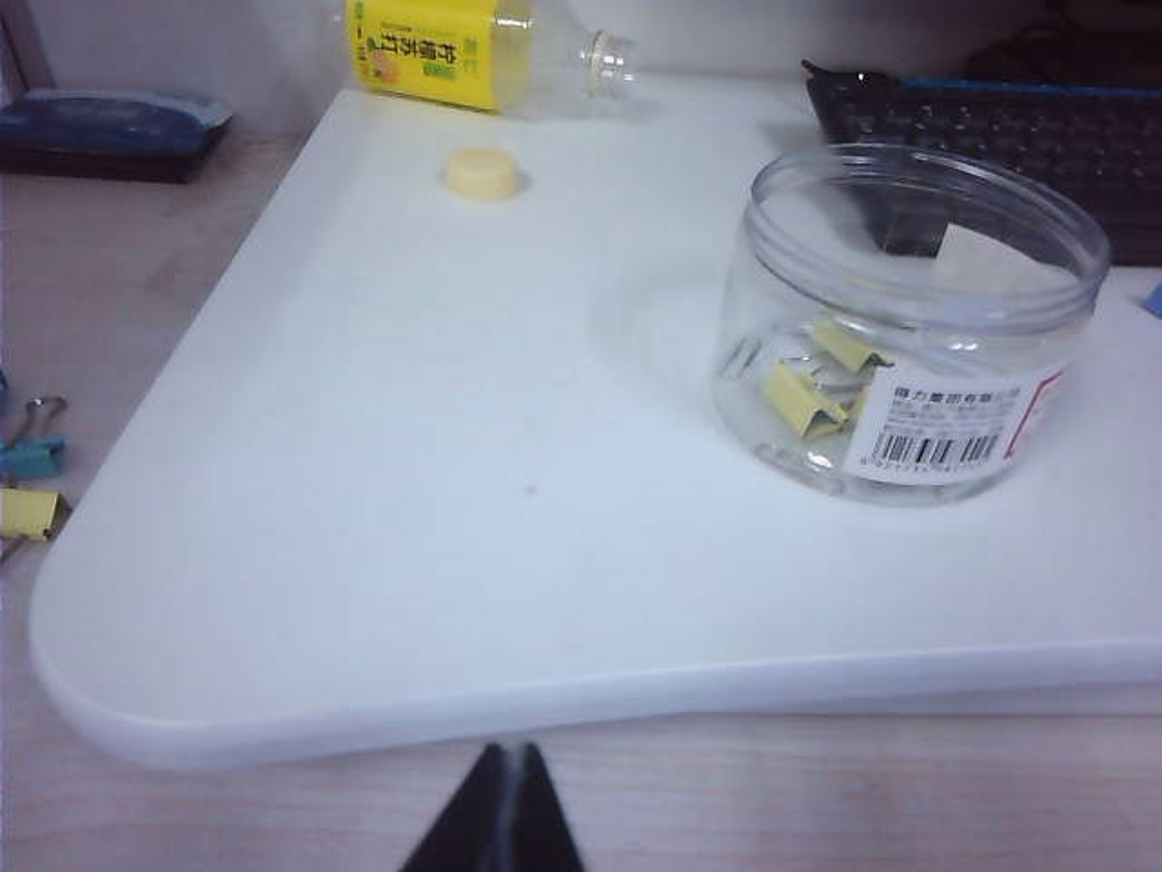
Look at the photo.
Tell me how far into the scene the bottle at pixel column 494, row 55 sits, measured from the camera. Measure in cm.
44 cm

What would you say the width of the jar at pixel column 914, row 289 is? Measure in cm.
9 cm

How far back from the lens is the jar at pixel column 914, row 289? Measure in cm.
20 cm

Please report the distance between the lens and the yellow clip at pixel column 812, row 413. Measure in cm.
23 cm

